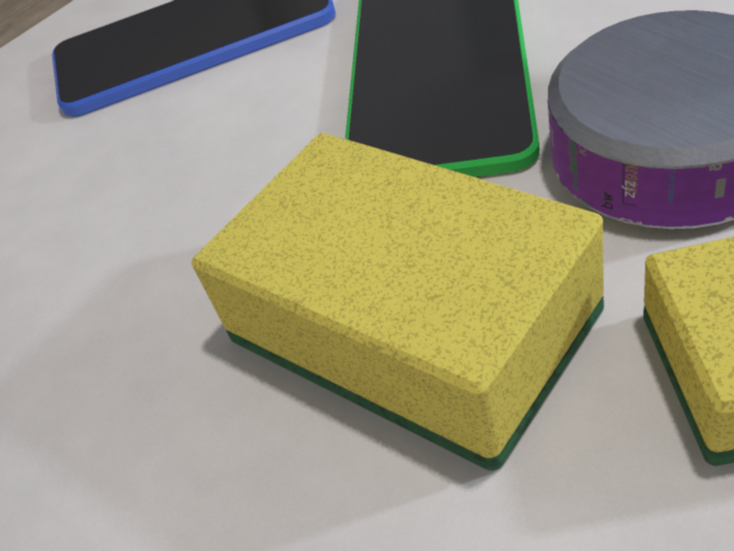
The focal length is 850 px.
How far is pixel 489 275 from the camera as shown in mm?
232

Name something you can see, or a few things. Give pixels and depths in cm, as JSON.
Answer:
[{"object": "sponge", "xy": [410, 290], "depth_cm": 23.4}]

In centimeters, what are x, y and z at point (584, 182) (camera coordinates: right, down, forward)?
(7.4, -3.1, 28.6)

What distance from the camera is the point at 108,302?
0.318 meters

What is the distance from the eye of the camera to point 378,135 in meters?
0.339

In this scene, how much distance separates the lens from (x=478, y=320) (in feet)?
0.729

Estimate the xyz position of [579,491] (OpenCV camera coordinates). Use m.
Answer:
(0.057, 0.058, 0.228)

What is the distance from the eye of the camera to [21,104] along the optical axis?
1.419 ft

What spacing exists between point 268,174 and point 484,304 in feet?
0.501

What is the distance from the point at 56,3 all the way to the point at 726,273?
249.7 centimetres

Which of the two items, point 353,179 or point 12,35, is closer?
point 353,179

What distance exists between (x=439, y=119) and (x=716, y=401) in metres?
0.170

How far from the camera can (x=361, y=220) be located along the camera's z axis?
258 millimetres

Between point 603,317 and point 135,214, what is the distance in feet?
0.637

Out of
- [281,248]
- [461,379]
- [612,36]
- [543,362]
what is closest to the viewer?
[461,379]

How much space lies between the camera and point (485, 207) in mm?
250

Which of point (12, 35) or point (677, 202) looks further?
point (12, 35)

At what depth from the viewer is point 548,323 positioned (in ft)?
0.753
